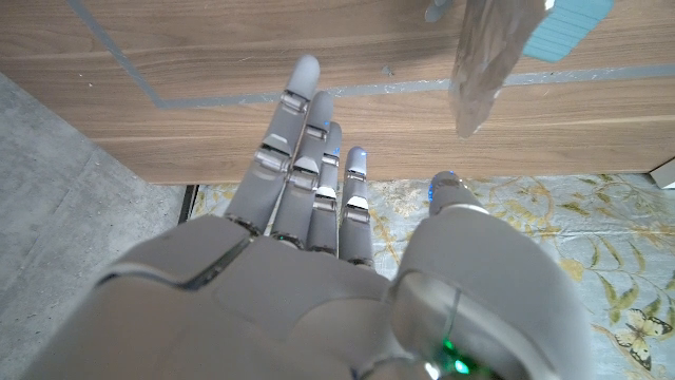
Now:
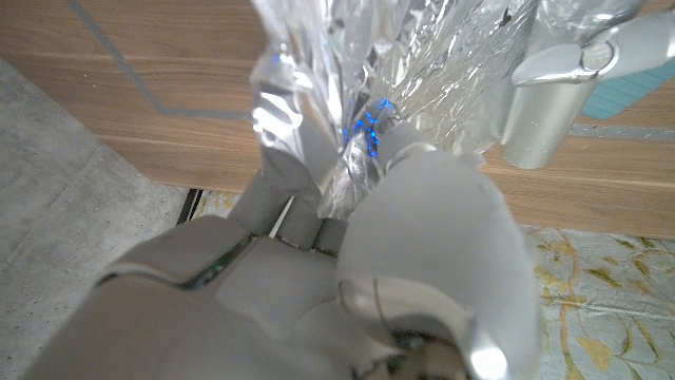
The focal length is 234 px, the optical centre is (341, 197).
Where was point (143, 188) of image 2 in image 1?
[141, 190]
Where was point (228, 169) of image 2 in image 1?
[226, 158]
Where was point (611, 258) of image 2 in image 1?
[578, 193]
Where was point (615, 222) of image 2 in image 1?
[578, 162]
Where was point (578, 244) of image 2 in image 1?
[551, 186]
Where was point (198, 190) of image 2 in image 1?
[196, 185]
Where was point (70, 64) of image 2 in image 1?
[65, 65]
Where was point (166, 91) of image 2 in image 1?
[164, 83]
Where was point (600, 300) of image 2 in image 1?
[572, 227]
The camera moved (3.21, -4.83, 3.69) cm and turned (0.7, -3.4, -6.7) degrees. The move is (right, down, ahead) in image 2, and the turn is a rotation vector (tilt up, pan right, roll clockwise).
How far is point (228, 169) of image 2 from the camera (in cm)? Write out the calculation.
Same point in image 1: (226, 158)
Lens distortion: small
Corrected for the turn = (226, 158) rotated by (-0.7, 3.4, 6.7) degrees = (248, 150)
Shift in x = 248 - 228 = 20 px
Pixels from centre = 248 - 341 = -93 px
Depth = (focal length × move right - pixels from centre × move ahead) / shift = (234 × 3.21 - (-93) × 3.69) / 20 = (751.14 - (-343.17)) / 20 = 1094.31 / 20 = 54.7 cm
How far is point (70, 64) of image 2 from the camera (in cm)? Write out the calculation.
Same point in image 1: (65, 65)
Lens distortion: small, but non-square pixels can throw off triangulation
Estimated depth ≈ 37.2 cm
